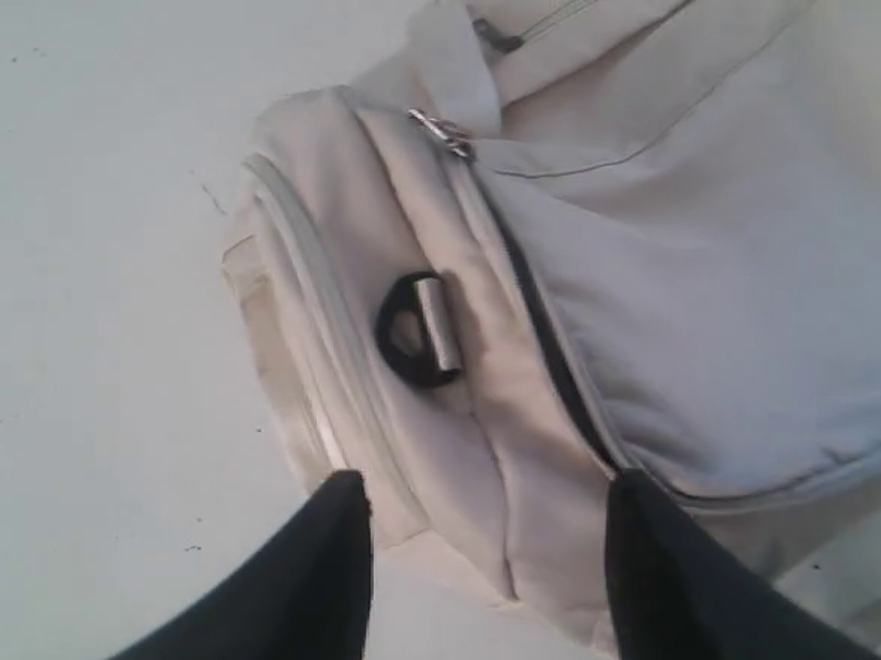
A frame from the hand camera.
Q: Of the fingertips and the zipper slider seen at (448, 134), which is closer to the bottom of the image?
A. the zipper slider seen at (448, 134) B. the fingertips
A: B
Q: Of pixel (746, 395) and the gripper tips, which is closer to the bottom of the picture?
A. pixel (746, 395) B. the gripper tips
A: B
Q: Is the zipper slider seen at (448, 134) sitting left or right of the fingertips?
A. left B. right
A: A
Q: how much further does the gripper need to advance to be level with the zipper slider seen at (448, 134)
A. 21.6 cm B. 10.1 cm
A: A
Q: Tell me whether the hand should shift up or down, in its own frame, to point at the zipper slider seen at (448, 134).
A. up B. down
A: A
